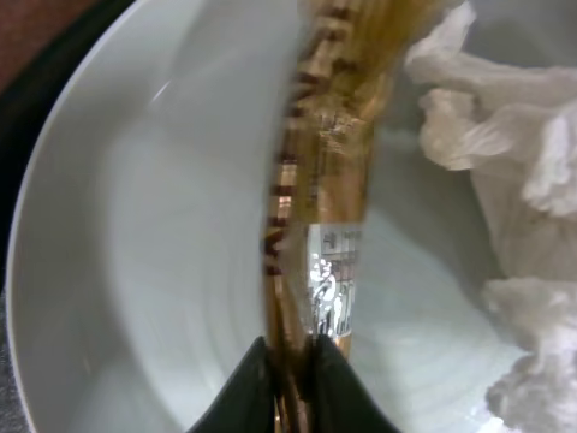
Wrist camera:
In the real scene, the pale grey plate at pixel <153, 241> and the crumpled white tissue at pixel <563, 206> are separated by 107 mm, point to point.
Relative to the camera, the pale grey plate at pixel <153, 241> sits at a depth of 113 mm.
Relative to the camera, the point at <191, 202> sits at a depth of 113 mm.
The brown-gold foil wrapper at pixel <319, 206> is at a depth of 103 mm.
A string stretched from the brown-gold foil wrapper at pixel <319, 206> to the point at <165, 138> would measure 46 mm.
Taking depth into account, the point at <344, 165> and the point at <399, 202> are 22 mm apart.
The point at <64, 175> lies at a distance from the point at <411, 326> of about 105 mm.
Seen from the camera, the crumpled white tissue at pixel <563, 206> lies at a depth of 89 mm.
